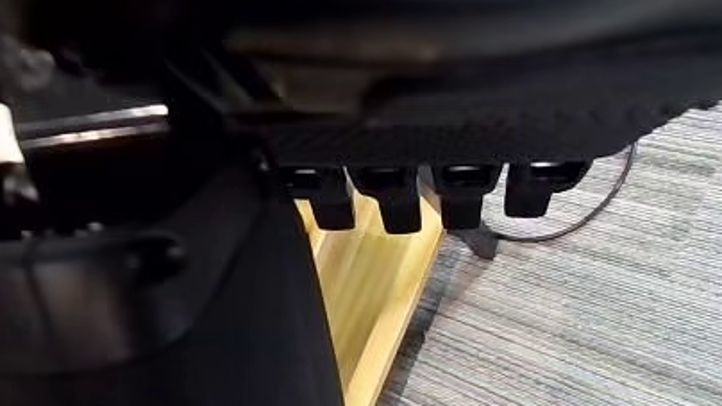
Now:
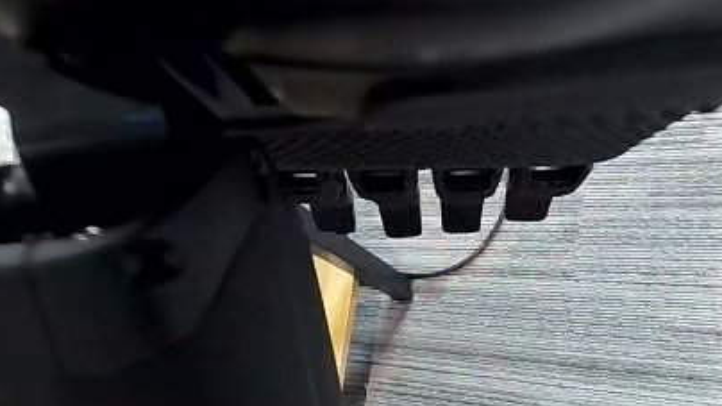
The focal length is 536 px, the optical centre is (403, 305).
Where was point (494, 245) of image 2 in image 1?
[593, 225]
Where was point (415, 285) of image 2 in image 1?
[501, 246]
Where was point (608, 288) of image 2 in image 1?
[703, 298]
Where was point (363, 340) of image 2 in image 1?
[434, 289]
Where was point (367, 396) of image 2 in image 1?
[424, 343]
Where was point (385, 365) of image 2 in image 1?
[449, 318]
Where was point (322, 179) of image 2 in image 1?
on the gripper
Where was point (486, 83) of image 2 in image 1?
on the gripper
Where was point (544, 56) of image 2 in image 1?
on the gripper
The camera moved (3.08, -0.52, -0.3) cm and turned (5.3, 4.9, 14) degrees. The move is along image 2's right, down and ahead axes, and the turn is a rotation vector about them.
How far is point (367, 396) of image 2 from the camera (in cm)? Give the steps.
Same point in image 1: (424, 343)
Lens distortion: small
Corrected for the turn = (424, 343) rotated by (-5.3, -4.9, -14) degrees = (393, 392)
Disparity in x = 393 − 367 = 26 px
Pixels from centre = 393 − 403 = -10 px
Depth = (focal length × move right − pixels from centre × move ahead) ÷ disparity = (536 × 3.08 − (-10) × (-0.3)) ÷ 26 = (1650.88 − 3) ÷ 26 = 1647.88 ÷ 26 = 63.4 cm
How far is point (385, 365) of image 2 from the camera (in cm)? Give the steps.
Same point in image 1: (449, 318)
Lens distortion: small
Corrected for the turn = (449, 318) rotated by (-5.3, -4.9, -14) degrees = (411, 361)
Disparity in x = 411 − 385 = 26 px
Pixels from centre = 411 − 403 = 8 px
Depth = (focal length × move right − pixels from centre × move ahead) ÷ disparity = (536 × 3.08 − 8 × (-0.3)) ÷ 26 = (1650.88 − (-2.4)) ÷ 26 = 1653.28 ÷ 26 = 63.6 cm
